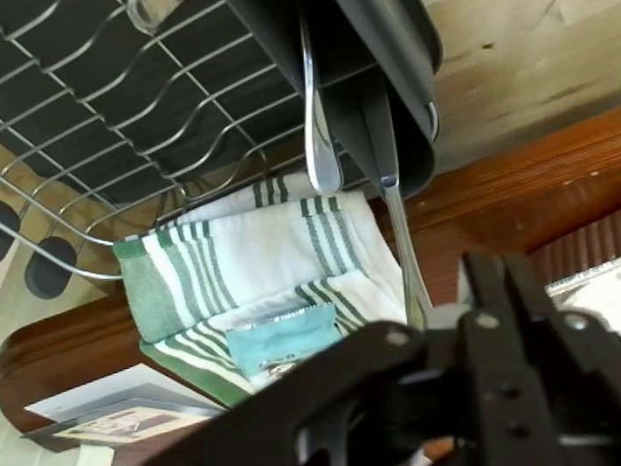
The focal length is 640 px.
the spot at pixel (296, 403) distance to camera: 102 mm.
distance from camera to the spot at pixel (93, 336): 635 mm.
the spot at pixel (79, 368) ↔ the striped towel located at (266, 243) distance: 269 mm.
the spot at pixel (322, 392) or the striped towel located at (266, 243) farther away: The striped towel located at (266, 243).
